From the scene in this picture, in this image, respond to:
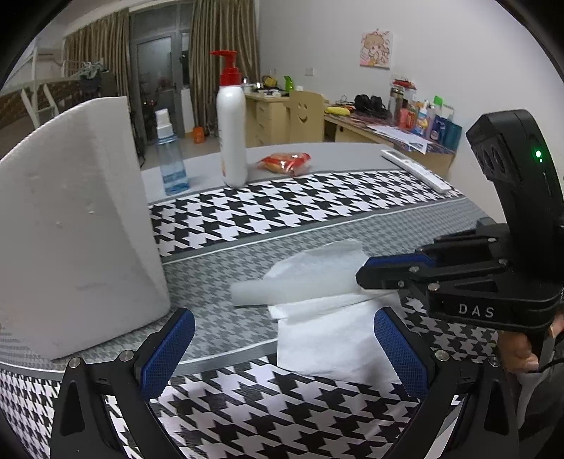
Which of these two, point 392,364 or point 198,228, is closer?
point 392,364

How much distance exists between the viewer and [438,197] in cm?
33.1

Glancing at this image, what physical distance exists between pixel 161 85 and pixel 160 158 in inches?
145.20

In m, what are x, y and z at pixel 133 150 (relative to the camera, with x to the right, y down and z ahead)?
(-0.153, -0.097, 0.167)

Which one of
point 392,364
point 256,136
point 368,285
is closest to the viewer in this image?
point 392,364

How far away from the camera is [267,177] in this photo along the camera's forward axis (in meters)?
0.329

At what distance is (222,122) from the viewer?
0.236 meters

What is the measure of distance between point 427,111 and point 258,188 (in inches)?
43.77

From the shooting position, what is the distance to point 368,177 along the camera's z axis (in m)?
0.355

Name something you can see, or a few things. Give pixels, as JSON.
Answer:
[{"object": "smooth foam block", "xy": [70, 226]}]

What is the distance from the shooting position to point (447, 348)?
0.437 ft

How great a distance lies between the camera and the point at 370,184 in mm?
333

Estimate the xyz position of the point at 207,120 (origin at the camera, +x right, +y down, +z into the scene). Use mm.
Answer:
(-1192, -1951, 2842)

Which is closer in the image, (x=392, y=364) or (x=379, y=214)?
(x=392, y=364)

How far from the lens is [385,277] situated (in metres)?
0.138

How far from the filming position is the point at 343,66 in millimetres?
1240

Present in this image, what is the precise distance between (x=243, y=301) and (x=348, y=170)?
0.311 meters

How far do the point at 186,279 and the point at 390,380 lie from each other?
0.617ft
